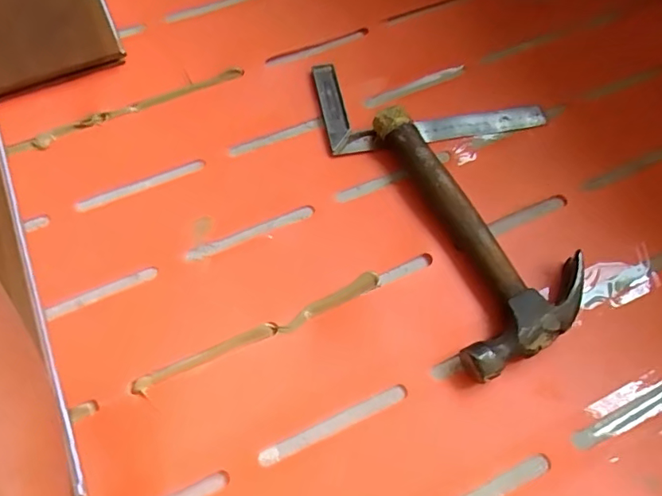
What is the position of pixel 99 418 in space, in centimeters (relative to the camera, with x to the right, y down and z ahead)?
(-19.6, 14.4, 41.3)

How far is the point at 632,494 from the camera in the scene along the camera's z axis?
388 mm

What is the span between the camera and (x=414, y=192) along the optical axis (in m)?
0.484

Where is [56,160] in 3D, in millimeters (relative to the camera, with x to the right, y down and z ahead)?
(-295, -94, 524)

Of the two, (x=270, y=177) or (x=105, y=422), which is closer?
(x=105, y=422)

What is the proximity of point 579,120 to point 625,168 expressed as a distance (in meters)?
0.068

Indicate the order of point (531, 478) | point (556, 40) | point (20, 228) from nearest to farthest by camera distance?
1. point (531, 478)
2. point (20, 228)
3. point (556, 40)

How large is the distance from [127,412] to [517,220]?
0.402 metres

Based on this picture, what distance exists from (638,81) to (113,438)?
2.076ft

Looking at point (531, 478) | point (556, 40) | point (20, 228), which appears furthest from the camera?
point (556, 40)

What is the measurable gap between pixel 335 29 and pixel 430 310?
1.422ft

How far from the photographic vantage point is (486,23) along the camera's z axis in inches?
24.34

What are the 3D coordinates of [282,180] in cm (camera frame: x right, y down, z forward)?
(-5.2, -7.3, 52.7)

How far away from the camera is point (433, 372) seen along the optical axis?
0.435 meters

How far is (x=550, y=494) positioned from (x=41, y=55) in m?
0.682

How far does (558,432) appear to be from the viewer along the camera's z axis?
414mm

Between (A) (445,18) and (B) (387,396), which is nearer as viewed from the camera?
(B) (387,396)

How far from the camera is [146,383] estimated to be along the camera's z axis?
16.58 inches

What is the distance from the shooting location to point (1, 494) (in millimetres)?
255

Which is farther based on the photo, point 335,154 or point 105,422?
point 335,154

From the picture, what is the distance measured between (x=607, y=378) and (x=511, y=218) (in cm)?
17.0

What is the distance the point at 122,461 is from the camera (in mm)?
401

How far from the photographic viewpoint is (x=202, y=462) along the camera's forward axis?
399mm
